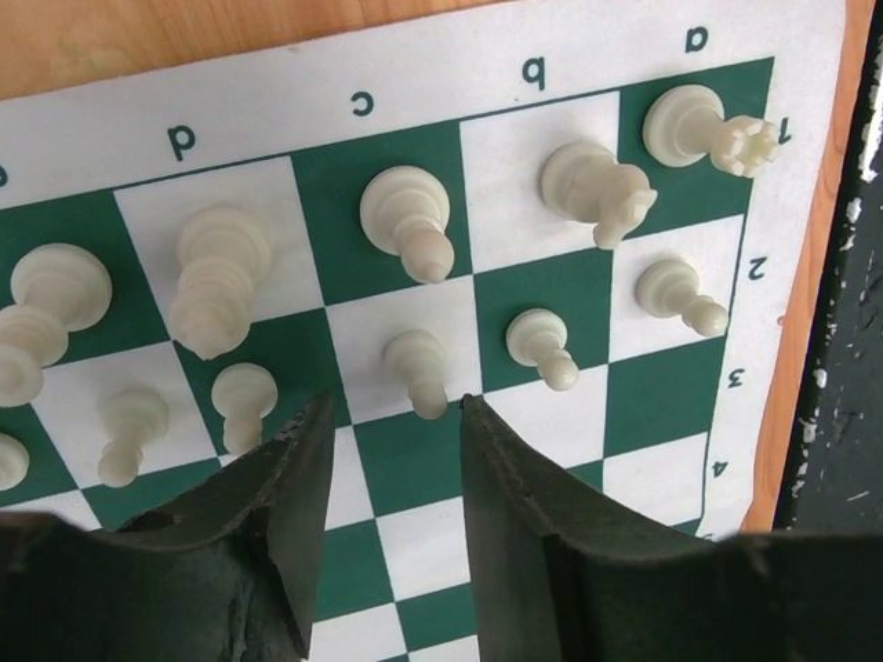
distance from fingertips to the board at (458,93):
2.9 in
